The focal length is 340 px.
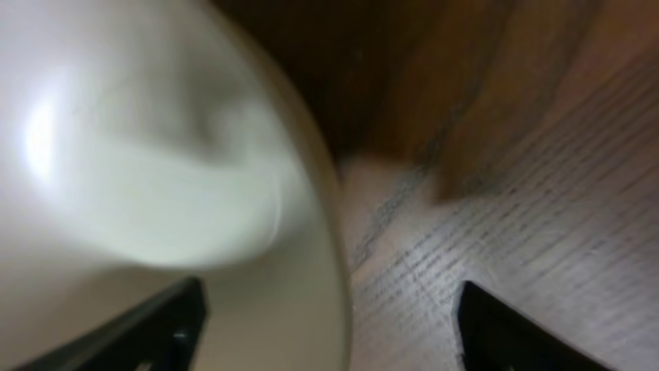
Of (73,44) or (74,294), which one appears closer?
(73,44)

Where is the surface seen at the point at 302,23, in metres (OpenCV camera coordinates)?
(-0.008, -0.053, 0.109)

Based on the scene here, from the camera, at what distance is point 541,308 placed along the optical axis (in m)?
0.125

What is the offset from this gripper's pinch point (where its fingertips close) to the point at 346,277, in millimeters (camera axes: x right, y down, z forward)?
(8, 4, 42)

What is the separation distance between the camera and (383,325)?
143 millimetres

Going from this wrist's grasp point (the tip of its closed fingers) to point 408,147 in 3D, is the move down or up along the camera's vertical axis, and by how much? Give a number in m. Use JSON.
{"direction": "up", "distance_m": 0.047}

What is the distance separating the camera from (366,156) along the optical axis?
0.119 m

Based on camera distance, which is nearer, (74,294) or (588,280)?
(588,280)

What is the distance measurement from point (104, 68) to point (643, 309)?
21.3 cm

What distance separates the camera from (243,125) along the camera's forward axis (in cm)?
12.2

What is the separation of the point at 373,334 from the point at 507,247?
6.7 cm

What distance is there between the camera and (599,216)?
0.361 ft

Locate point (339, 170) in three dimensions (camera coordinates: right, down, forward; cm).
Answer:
(0.5, -0.5, 12.3)

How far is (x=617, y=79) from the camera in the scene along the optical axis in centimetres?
9.7

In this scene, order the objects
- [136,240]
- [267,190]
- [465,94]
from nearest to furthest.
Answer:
[465,94], [267,190], [136,240]

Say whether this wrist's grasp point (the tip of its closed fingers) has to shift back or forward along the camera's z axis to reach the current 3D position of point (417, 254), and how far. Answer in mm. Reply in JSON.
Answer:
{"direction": "forward", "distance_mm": 33}

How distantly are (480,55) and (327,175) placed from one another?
6.3 centimetres

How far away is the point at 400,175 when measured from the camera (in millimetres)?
119

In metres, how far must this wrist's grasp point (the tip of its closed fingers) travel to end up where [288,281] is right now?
0.046

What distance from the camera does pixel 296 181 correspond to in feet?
0.410

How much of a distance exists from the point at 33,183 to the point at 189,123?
78mm

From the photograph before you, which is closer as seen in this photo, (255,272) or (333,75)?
(333,75)

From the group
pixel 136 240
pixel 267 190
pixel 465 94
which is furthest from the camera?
pixel 136 240

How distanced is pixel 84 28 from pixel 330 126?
0.312 ft

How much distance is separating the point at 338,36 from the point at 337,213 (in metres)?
0.063

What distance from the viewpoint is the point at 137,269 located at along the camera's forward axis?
155 millimetres

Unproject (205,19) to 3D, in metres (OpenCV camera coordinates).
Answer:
(-0.042, -0.057, 0.115)
